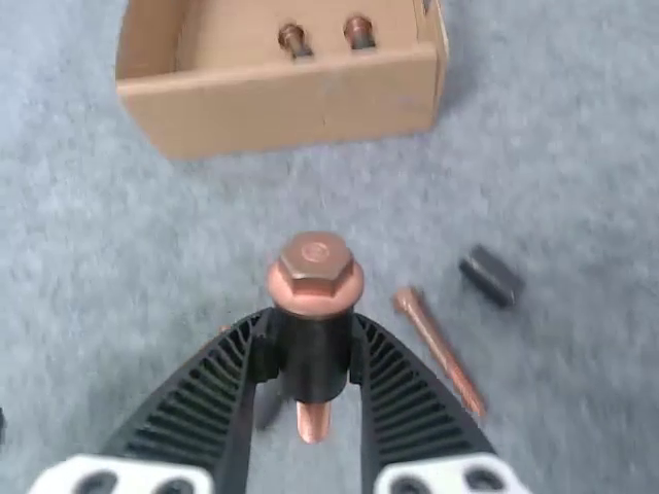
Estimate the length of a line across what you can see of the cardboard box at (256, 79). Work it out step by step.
Physical size ≈ 19.5 cm
Endpoints: (115, 79), (444, 79)
Size in pixels = 444 - 115 = 329 px
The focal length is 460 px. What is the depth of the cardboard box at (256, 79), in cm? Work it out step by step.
Distance = focal length × physical size / size in pixels = 460 × 19.5 / 329 = 27.3 cm
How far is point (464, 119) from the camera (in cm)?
31.1
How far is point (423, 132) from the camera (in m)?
0.311
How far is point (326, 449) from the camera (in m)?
0.243
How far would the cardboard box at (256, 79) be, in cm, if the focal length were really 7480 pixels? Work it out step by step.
Distance = focal length × physical size / size in pixels = 7480 × 19.5 / 329 = 443.3 cm
